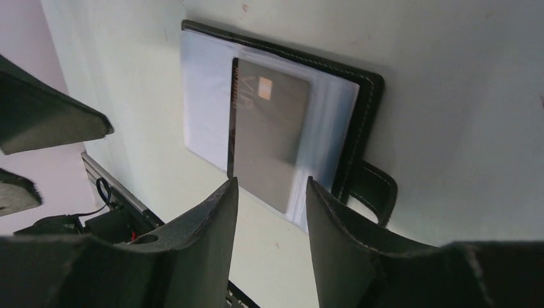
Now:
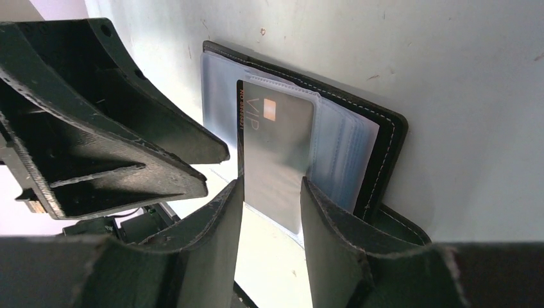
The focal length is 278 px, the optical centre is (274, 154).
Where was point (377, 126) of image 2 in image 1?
[358, 86]
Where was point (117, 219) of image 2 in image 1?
[81, 218]
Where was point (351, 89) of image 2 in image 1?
[333, 56]
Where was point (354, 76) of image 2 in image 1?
[335, 43]
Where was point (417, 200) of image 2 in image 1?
[393, 152]
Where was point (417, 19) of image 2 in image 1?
out of view
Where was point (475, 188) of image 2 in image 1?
[442, 133]
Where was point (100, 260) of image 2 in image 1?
on the gripper
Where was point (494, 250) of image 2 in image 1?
on the gripper
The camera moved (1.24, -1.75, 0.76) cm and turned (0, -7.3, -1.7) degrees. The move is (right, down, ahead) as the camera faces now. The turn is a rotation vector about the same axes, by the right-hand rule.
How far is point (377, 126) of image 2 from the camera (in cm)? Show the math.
In image 1: (358, 86)
Lens distortion: small
Without the rotation = (358, 86) rotated by (0, 7.3, 1.7) degrees = (401, 86)
Disparity in y = 86 - 126 = -40 px
Pixels from centre = 86 - 154 = -68 px
Depth = (focal length * move down - pixels from centre * move ahead) / disparity = (278 * (-1.75) - (-68) * 0.76) / (-40) = (-486.5 - (-51.68)) / (-40) = -434.82 / (-40) = 10.9 cm
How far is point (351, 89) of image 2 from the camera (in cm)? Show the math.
In image 1: (333, 56)
Lens distortion: small
Without the rotation = (333, 56) rotated by (0, 7.3, 1.7) degrees = (374, 55)
Disparity in y = 55 - 89 = -34 px
Pixels from centre = 55 - 154 = -99 px
Depth = (focal length * move down - pixels from centre * move ahead) / disparity = (278 * (-1.75) - (-99) * 0.76) / (-34) = (-486.5 - (-75.24)) / (-34) = -411.26 / (-34) = 12.1 cm
